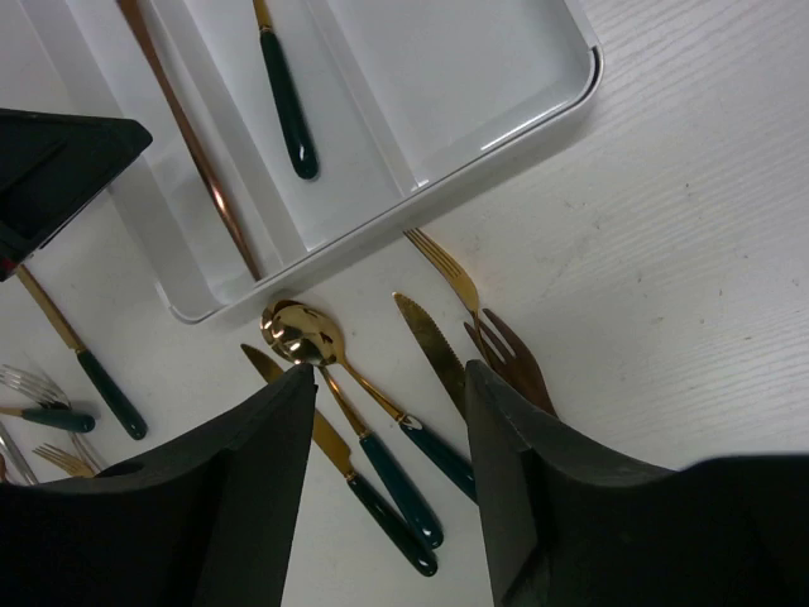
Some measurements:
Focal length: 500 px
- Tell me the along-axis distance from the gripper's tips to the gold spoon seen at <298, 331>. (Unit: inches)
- About 4.0 in, forward only.
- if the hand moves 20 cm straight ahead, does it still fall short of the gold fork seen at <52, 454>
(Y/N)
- N
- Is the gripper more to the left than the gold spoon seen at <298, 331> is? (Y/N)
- N
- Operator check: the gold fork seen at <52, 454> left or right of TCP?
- It's left for the gold fork seen at <52, 454>.
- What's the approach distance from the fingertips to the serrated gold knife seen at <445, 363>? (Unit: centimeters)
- Still 8.2 cm.
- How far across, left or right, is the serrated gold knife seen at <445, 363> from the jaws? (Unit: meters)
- Estimate: 0.028 m to the right.
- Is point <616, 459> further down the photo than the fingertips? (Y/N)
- Y.
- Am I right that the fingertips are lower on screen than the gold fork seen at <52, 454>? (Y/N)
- N.
